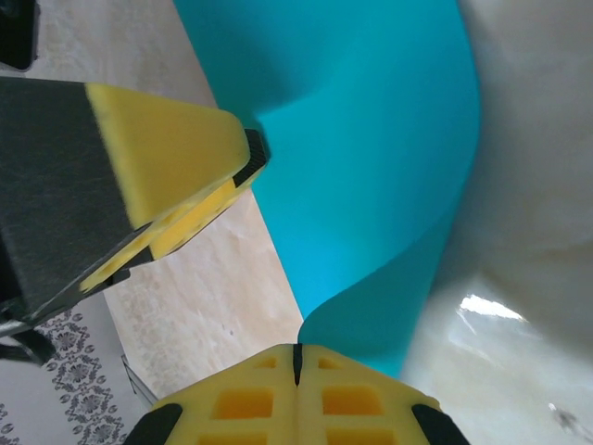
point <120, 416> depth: 64.0 centimetres
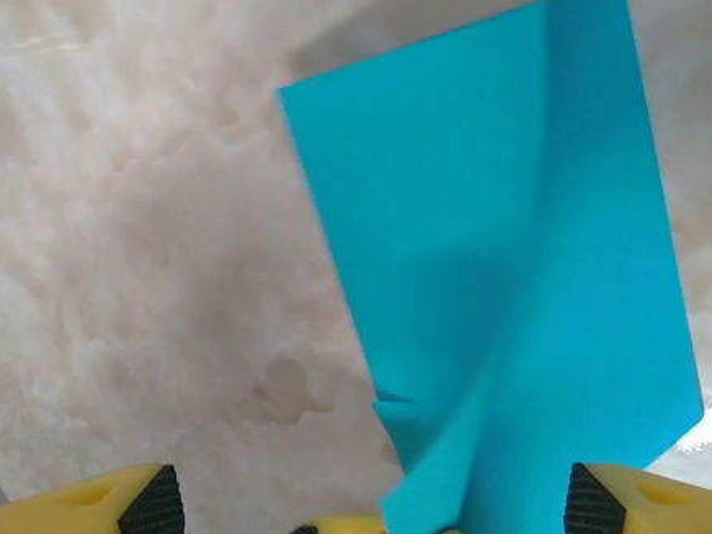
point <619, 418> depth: 16.1 centimetres
